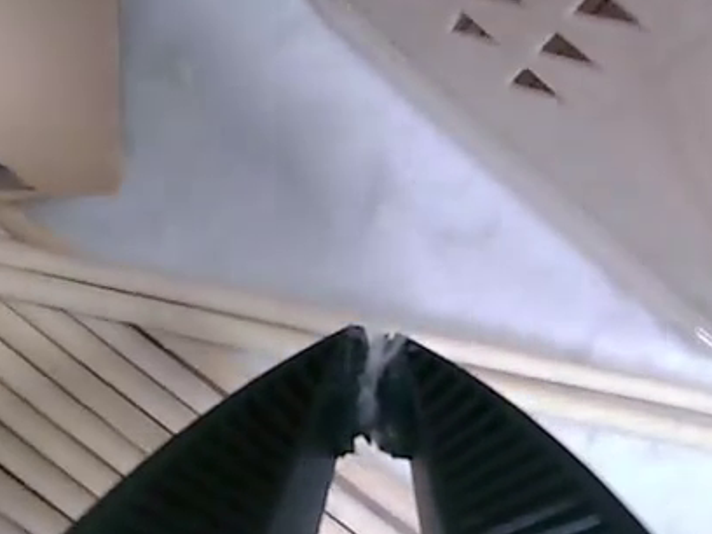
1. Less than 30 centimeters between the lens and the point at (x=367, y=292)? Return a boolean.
true
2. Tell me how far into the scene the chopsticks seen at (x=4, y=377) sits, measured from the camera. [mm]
163 millimeters
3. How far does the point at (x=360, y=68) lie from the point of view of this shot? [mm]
179 millimeters
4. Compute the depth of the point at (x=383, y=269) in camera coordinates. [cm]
17.4 centimeters
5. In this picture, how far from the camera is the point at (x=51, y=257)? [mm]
164 millimeters
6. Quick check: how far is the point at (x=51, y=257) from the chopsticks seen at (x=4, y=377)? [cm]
2.5 centimeters
